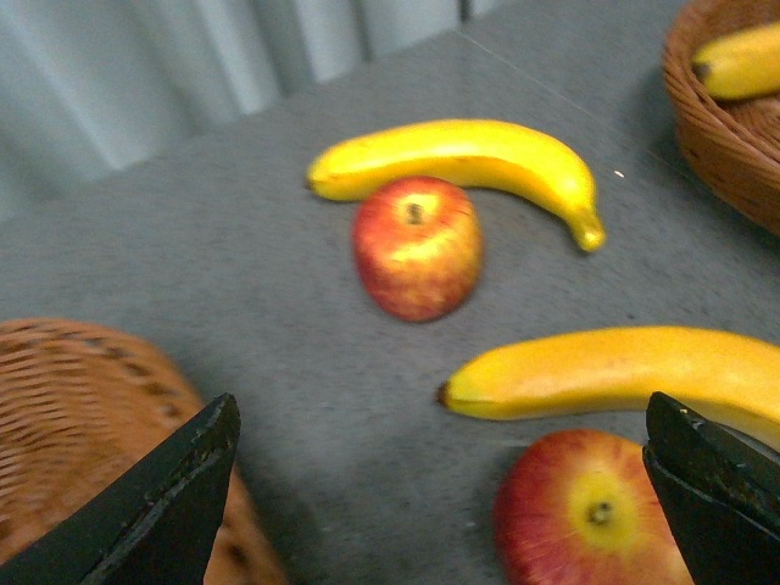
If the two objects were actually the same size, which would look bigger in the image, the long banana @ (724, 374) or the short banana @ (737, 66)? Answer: The long banana
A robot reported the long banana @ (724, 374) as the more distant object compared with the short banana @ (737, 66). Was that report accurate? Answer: No
